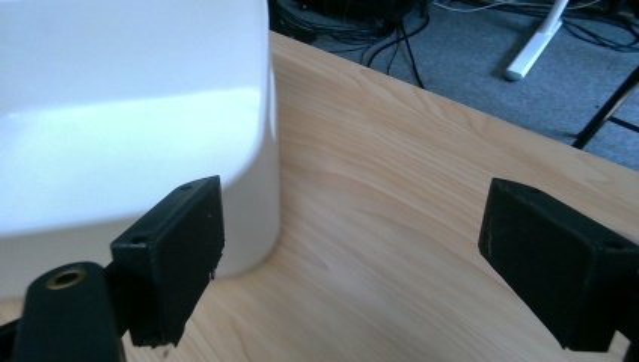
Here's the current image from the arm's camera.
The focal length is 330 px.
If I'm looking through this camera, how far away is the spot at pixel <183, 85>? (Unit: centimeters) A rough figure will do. 28 centimeters
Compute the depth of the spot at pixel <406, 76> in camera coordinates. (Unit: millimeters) 1301 millimeters
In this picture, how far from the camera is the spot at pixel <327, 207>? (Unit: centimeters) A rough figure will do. 23 centimeters
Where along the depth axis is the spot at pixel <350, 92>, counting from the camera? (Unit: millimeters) 304 millimeters
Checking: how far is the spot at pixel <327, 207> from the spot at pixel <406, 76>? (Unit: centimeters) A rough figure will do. 120 centimeters
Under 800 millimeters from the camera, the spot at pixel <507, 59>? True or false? False
